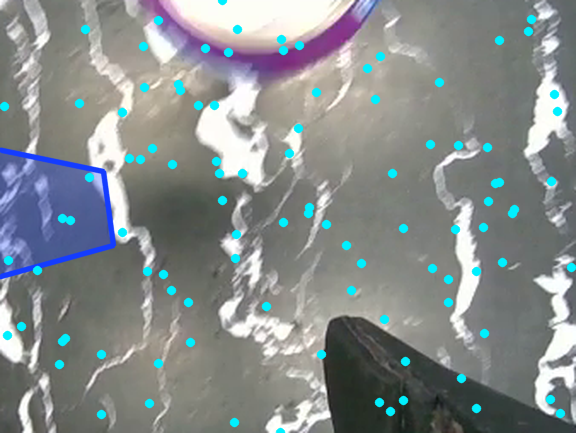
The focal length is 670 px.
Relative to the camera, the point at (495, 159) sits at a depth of 0.287 m.
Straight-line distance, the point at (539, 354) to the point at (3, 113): 0.248 m.
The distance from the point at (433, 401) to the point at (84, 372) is 0.221 m.
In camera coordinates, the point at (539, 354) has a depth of 0.301 m.
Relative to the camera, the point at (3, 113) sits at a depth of 0.264 m.
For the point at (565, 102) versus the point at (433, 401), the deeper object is the point at (565, 102).
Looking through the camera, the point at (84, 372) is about 0.283 m away.
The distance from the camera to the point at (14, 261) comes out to 0.273 m.
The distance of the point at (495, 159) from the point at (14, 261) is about 0.204 m.
